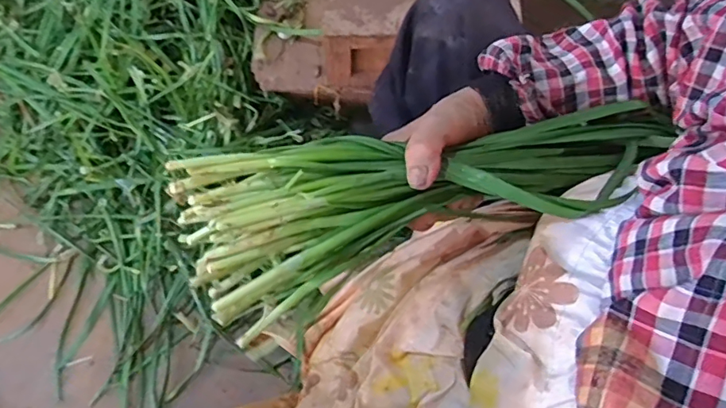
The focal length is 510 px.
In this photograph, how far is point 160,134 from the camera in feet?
2.685

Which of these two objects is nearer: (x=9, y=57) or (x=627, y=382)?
(x=627, y=382)

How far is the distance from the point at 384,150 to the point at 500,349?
0.496ft

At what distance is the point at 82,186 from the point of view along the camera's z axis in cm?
86.0

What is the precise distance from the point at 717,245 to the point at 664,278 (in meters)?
0.036

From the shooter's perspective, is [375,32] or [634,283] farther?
[375,32]

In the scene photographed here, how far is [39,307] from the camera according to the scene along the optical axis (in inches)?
32.54

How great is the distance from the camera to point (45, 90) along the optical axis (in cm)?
80.7

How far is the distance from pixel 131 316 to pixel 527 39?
2.362ft

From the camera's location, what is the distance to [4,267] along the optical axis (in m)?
0.845

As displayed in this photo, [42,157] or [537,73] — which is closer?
[537,73]

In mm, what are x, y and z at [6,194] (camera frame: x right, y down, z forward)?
(-599, -15, 864)

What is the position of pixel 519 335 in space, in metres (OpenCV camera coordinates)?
(0.098, 0.082, 0.321)

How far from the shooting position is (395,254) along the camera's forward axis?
1.818ft

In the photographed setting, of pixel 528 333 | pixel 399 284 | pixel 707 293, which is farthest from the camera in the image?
pixel 399 284

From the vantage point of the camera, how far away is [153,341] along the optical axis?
81.5cm

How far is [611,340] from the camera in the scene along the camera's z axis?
225 millimetres

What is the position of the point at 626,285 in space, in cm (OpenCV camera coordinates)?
(13.4, 4.1, 26.1)

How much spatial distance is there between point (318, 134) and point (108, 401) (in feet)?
1.772

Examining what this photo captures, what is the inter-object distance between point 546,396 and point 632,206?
12.9 cm

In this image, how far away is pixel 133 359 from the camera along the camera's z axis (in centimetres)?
80.8

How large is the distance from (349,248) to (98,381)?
64.6 cm

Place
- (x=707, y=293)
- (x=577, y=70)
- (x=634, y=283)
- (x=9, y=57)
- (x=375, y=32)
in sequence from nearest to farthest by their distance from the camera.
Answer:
(x=707, y=293)
(x=634, y=283)
(x=577, y=70)
(x=375, y=32)
(x=9, y=57)
